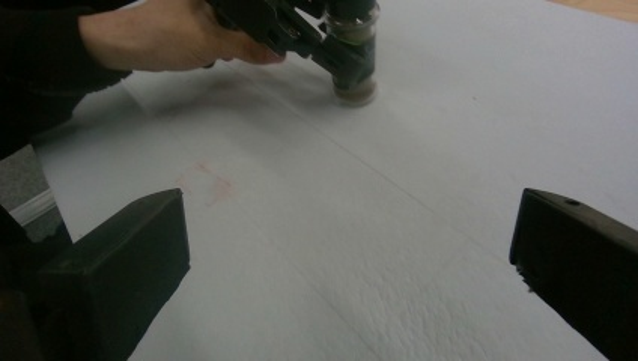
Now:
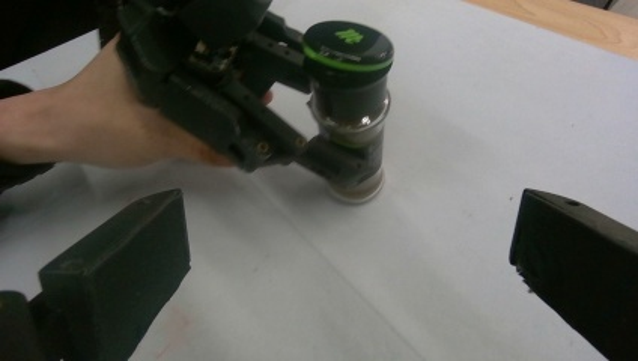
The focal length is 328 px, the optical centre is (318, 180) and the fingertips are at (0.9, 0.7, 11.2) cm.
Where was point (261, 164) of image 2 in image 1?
[289, 46]
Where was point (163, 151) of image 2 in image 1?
[215, 49]
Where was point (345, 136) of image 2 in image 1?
[348, 34]
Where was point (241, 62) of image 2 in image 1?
out of view
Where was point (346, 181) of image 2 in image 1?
[349, 78]
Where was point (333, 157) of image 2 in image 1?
[339, 49]
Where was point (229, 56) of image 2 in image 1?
out of view
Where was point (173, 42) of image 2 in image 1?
out of view
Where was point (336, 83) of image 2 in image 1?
out of view
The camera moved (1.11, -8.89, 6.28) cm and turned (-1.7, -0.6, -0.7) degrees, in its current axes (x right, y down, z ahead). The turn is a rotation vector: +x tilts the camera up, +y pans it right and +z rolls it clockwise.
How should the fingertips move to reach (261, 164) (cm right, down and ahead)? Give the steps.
Match in image 1: (289, 46)
Lens distortion: small
With the camera's turn undone = (289, 46) rotated by (1.7, 0.6, 0.7) degrees = (294, 34)
Parallax in y = 34 - 164 = -130 px
Pixels from centre = 34 - 180 = -146 px
Depth = (focal length · move down - pixels from centre · move ahead) / parallax = (328 · (-8.89) - (-146) · 6.28) / (-130) = (-2915.92 - (-916.88)) / (-130) = -1999.04 / (-130) = 15.4 cm
Right of the camera = (x - centre x) · depth / focal length = (261 - 318) · 15.4 / 328 = -2.7 cm
Down from the camera = (y - centre y) · depth / focal length = (164 - 180) · 15.4 / 328 = -0.8 cm
Offset = (right, down, depth) - fingertips = (-2.7, -0.8, 15.4) - (0.9, 0.7, 11.2) = (-3.6, -1.5, 4.2) cm
Between the fingers? no
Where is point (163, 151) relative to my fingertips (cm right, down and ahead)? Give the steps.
Match in image 1: (215, 49)
Lens distortion: small
With the camera's turn undone = (215, 49) rotated by (1.7, 0.6, 0.7) degrees = (219, 37)
Parallax in y = 37 - 151 = -114 px
Pixels from centre = 37 - 180 = -143 px
Depth = (focal length · move down - pixels from centre · move ahead) / parallax = (328 · (-8.89) - (-143) · 6.28) / (-114) = (-2915.92 - (-898.04)) / (-114) = -2017.88 / (-114) = 17.7 cm
Right of the camera = (x - centre x) · depth / focal length = (163 - 318) · 17.7 / 328 = -8.4 cm
Down from the camera = (y - centre y) · depth / focal length = (151 - 180) · 17.7 / 328 = -1.6 cm
Offset = (right, down, depth) - fingertips = (-8.4, -1.6, 17.7) - (0.9, 0.7, 11.2) = (-9.3, -2.3, 6.5) cm
Between the fingers? no
